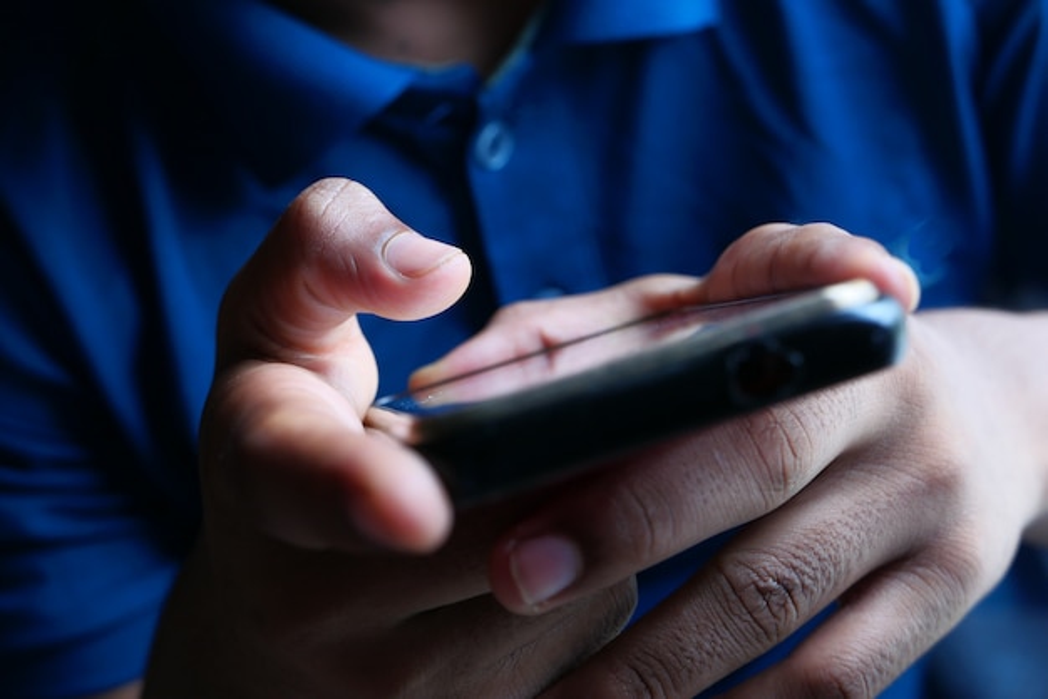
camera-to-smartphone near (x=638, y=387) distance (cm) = 27
